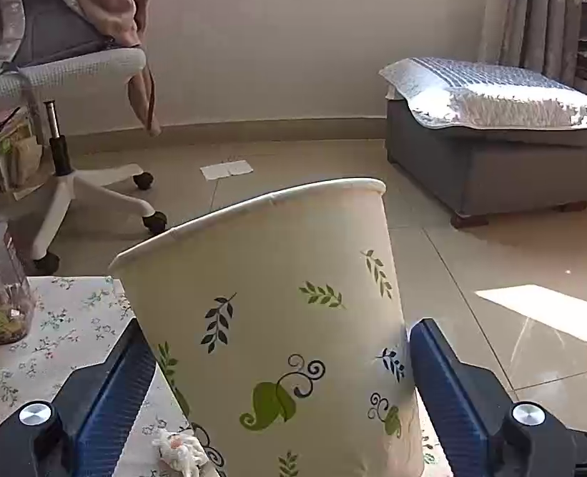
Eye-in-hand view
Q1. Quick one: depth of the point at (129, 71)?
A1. 93.1 cm

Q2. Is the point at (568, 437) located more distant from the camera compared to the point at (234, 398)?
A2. No

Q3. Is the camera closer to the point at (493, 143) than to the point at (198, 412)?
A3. No

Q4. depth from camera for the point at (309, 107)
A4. 175.1 cm

